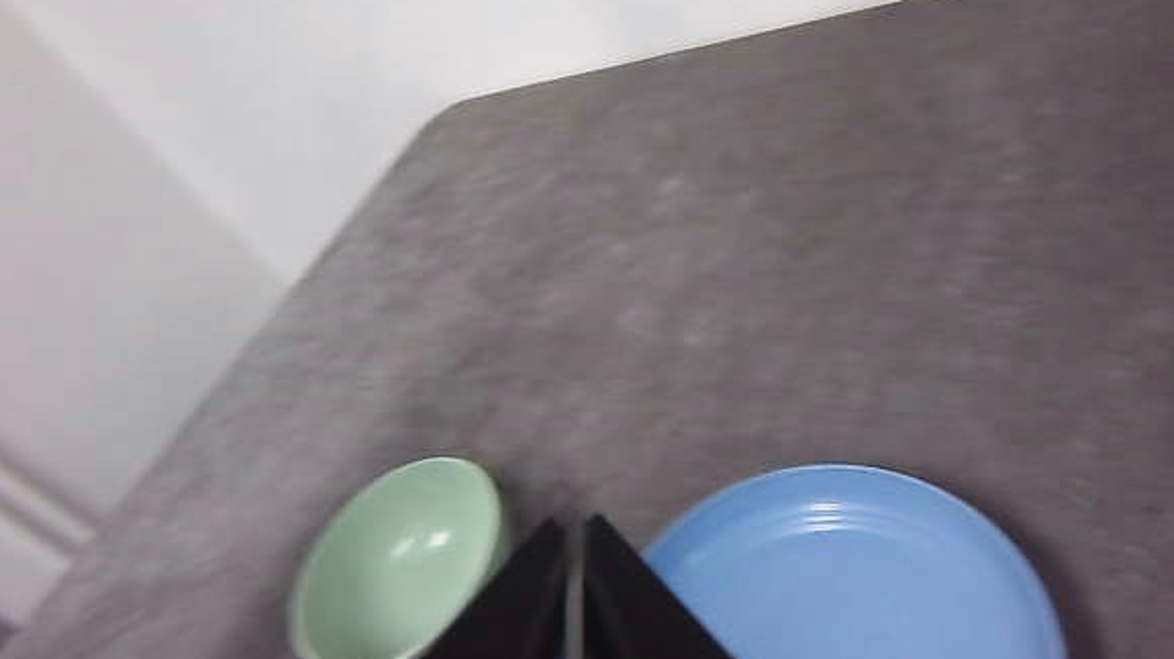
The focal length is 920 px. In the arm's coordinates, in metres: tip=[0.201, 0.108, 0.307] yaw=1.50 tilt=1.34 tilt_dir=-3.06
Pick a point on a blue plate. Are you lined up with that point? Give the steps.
Blue plate: at (876, 600)
Going straight down, the gripper lands: below the picture
Error right in the picture ≈ -0.009 m
Error up in the picture ≈ 0.173 m
Picture right, in the arm's axes = (cos(yaw), sin(yaw)) = (cos(1.50), sin(1.50)) = (0.071, 0.997)
Picture up, in the arm's axes = (-sin(yaw), cos(yaw)) = (-0.997, 0.071)
Move = error right × picture right + error up × picture up = -0.009 × (0.071, 0.997) + 0.173 × (-0.997, 0.071) = (-0.173, 0.003) m
New position = tip + move = (0.201, 0.108) + (-0.173, 0.003) = (0.028, 0.111) m
Length of the move = √((-0.173)² + 0.003²) = 0.173 m
Lined up (within 0.02 m)? 0.173 ≥ 0.02, so no
